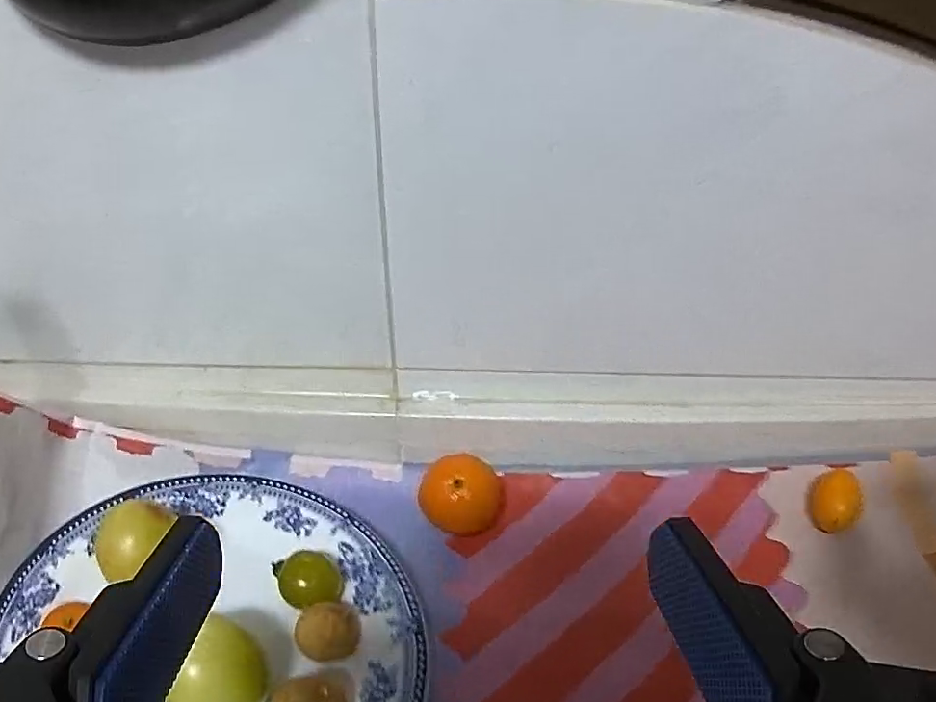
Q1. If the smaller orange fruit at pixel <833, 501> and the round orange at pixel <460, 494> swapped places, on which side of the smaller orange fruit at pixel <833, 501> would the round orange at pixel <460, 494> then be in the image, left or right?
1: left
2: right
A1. 2

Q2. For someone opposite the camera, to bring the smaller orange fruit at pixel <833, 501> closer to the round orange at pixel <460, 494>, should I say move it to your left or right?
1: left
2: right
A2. 2

